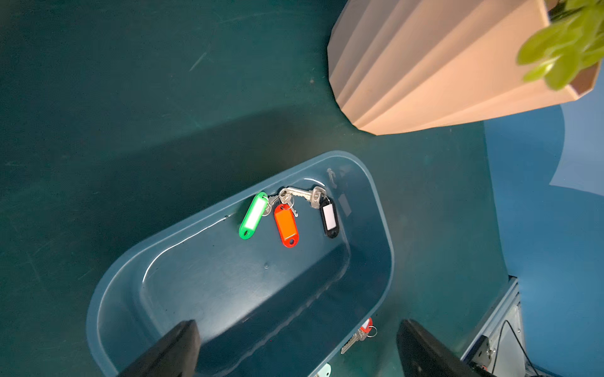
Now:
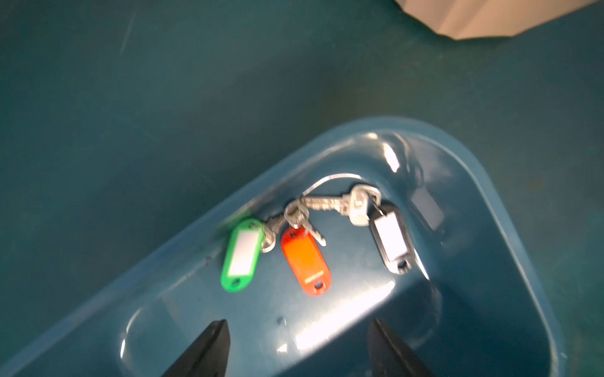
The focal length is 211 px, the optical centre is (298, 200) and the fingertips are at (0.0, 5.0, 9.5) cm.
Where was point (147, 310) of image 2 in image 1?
[172, 250]
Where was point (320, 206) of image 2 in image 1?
[297, 193]
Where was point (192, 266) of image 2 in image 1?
[215, 220]
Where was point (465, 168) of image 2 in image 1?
[365, 180]
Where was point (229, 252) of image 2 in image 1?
[248, 212]
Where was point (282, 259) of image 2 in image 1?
[273, 222]
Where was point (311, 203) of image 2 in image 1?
[293, 191]
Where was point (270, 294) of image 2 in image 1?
[262, 244]
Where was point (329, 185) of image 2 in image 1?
[302, 183]
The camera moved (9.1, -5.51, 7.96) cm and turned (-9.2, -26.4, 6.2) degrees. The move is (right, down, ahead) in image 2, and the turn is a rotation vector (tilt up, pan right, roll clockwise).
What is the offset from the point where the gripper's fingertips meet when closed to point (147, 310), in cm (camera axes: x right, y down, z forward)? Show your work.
In image 1: (172, 250)
Lens distortion: small
Without the rotation = (172, 250) rotated by (9.2, 26.4, -6.2) degrees = (286, 217)
Shift in x = 286 − 147 = 139 px
Pixels from centre = 286 − 298 = -12 px
Depth = (focal length × move right − pixels from centre × move ahead) ÷ shift = (211 × 9.1 − (-12) × 7.96) ÷ 139 = (1920.1 − (-95.52)) ÷ 139 = 2015.62 ÷ 139 = 14.5 cm
Right of the camera ≈ -10.4 cm
Down from the camera ≈ 7.1 cm
Offset = (right, down, depth) − fingertips = (-10.4, 7.1, 14.5) − (0.0, 5.0, 9.5) = (-10.4, 2.1, 5.0) cm
Between the fingers? no
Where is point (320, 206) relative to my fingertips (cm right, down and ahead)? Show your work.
In image 1: (297, 193)
Lens distortion: small
Without the rotation = (297, 193) rotated by (9.2, 26.4, -6.2) degrees = (400, 150)
Shift in x = 400 − 320 = 80 px
Pixels from centre = 400 − 298 = 102 px
Depth = (focal length × move right − pixels from centre × move ahead) ÷ shift = (211 × 9.1 − 102 × 7.96) ÷ 80 = (1920.1 − 811.92) ÷ 80 = 1108.18 ÷ 80 = 13.9 cm
Right of the camera = (x − centre x) × depth ÷ focal length = (320 − 298) × 13.9 ÷ 211 = 1.4 cm
Down from the camera = (y − centre y) × depth ÷ focal length = (206 − 200) × 13.9 ÷ 211 = 0.4 cm
Offset = (right, down, depth) − fingertips = (1.4, 0.4, 13.9) − (0.0, 5.0, 9.5) = (1.4, -4.6, 4.4) cm
Between the fingers? no
